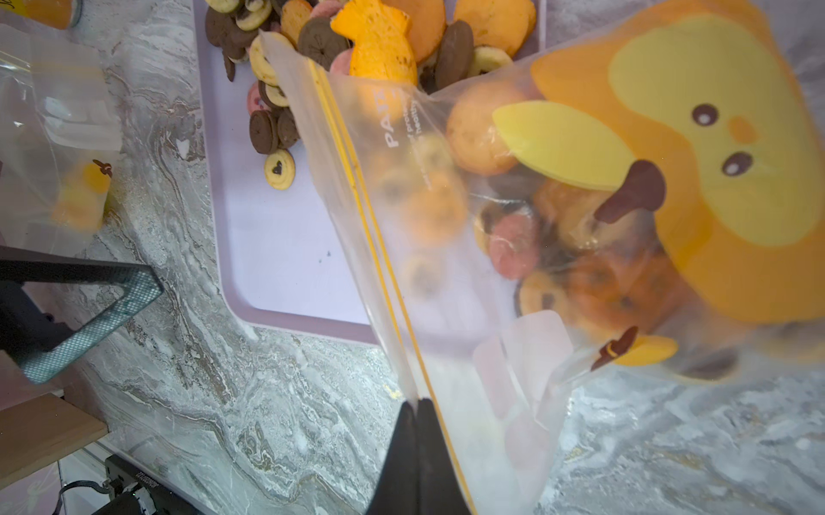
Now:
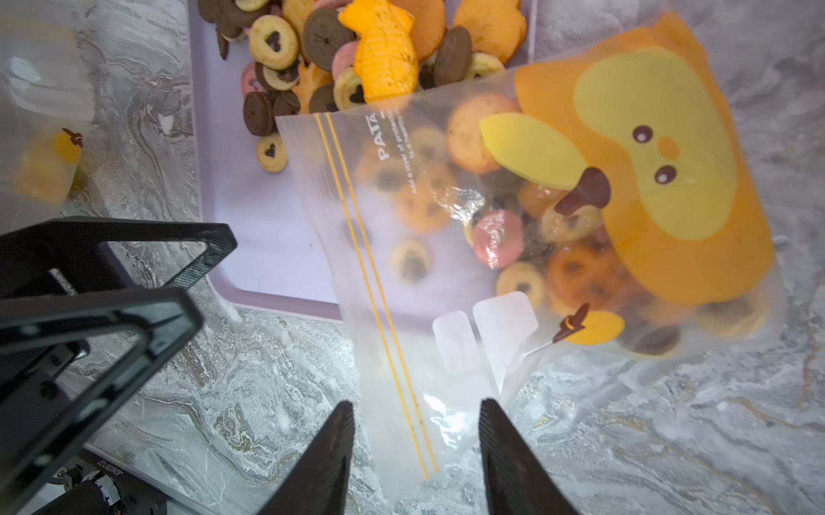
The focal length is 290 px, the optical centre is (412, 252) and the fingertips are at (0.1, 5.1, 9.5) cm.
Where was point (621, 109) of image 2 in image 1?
[673, 87]
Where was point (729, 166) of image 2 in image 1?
[812, 152]
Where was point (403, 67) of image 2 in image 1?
[400, 70]
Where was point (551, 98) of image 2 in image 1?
[580, 82]
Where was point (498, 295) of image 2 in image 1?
[524, 313]
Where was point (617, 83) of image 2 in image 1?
[663, 59]
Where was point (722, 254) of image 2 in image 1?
[812, 263]
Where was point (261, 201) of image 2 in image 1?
[270, 217]
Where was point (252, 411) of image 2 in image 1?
[271, 430]
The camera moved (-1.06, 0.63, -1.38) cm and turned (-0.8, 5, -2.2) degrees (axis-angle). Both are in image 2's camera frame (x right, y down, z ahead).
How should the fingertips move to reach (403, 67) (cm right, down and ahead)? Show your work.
In image 1: (400, 70)
Lens distortion: small
Corrected for the turn = (400, 70) rotated by (0.8, -5, 2.2) degrees = (381, 62)
Parallax in x = 381 − 403 = -22 px
Pixels from centre = 381 − 412 = -31 px
Depth = (focal length × move right − pixels from centre × move ahead) / parallax = (290 × (-1.06) − (-31) × (-1.38)) / (-22) = (-307.4 − 42.78) / (-22) = -350.18 / (-22) = 15.9 cm
Right of the camera ≈ -0.5 cm
Down from the camera ≈ -9.5 cm
Offset = (right, down, depth) − fingertips = (-0.5, -9.5, 15.9) − (0.1, 5.1, 9.5) = (-0.6, -14.6, 6.4) cm
Between the fingers? no
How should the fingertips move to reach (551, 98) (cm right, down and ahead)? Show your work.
In image 1: (580, 82)
Lens distortion: small
Corrected for the turn = (580, 82) rotated by (0.8, -5, 2.2) degrees = (555, 90)
Parallax in y = 90 − 98 = -8 px, too small to triangulate
Depth by eye ≈ 13.7 cm
Right of the camera ≈ 6.5 cm
Down from the camera ≈ -6.8 cm
Offset = (right, down, depth) − fingertips = (6.5, -6.8, 13.7) − (0.1, 5.1, 9.5) = (6.4, -11.9, 4.2) cm
Between the fingers? no
